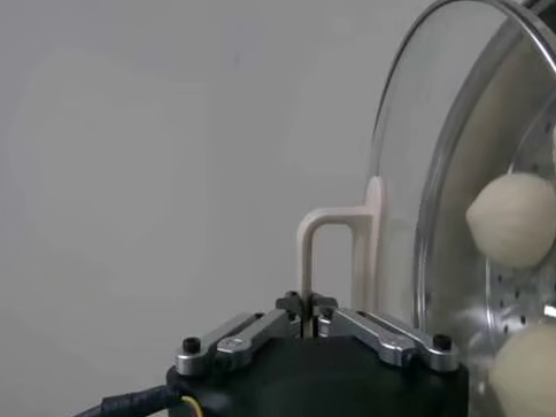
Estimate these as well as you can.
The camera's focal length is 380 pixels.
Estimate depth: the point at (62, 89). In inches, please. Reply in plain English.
From where the picture was taken, the point at (62, 89) is about 22.0 inches away.
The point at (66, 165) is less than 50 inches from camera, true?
Yep.
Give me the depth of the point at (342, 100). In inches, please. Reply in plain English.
The estimated depth of the point at (342, 100) from the camera is 21.4 inches.
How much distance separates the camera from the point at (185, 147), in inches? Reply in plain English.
From the viewpoint of this photo, the point at (185, 147) is 22.2 inches away.
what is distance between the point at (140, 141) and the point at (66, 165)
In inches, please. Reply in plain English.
A straight line from the point at (140, 141) to the point at (66, 165) would be 4.8 inches long.
